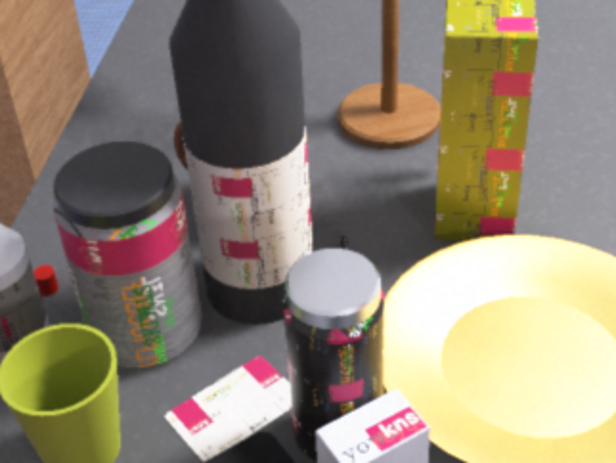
Which is closest to the camera between pixel (184,429) and the box at pixel (374,460)?
the box at pixel (374,460)

I'd like to know which is nearer the camera: the jar at pixel (129,249) or pixel (326,64).
the jar at pixel (129,249)

Measure pixel (574,280) to pixel (341,278), straight line. (Unit: cm)
~26.5 centimeters

What depth would a depth sensor at the camera report for pixel (592,368) in cm?
~71.6 centimeters

Please compute the straight-line distance between the jar at pixel (129,249) and pixel (486,50). (Unit: cm)
~29.1 centimeters

What's the distance from my viewpoint to pixel (282,427) in cm?
~69.3 centimeters

Between pixel (574,280) and pixel (341,278), what's closest to the camera?
pixel (341,278)

